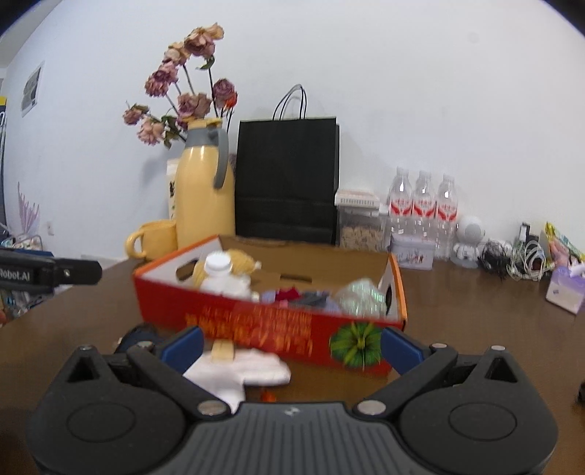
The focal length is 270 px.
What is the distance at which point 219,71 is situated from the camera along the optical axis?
67.6 cm

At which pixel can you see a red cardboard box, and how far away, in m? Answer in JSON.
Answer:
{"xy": [263, 318], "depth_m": 0.269}

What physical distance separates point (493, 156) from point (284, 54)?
66.2 cm

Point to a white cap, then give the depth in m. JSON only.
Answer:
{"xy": [218, 264], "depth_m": 0.374}

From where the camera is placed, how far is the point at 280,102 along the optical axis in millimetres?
665

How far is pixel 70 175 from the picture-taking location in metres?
0.972

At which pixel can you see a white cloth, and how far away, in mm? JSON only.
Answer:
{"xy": [243, 371], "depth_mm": 239}

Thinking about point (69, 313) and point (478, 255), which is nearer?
point (69, 313)

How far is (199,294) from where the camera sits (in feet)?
0.929

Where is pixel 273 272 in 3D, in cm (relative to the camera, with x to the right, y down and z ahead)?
(-3.7, 1.6, 50.9)

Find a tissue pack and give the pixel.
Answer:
(565, 292)

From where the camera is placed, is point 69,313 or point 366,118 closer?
point 69,313

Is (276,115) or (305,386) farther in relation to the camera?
(276,115)

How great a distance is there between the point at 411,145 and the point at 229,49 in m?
0.630

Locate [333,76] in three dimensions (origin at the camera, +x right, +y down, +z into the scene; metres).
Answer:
(0.110, -0.514, 0.613)

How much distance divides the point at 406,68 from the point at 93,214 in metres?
1.344

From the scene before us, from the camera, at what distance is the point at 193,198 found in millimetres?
539

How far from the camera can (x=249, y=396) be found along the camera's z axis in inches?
9.07

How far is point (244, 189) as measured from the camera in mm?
669

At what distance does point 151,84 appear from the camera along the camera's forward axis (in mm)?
534

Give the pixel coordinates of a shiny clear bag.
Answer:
[360, 298]

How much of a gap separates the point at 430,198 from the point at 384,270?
0.321 meters
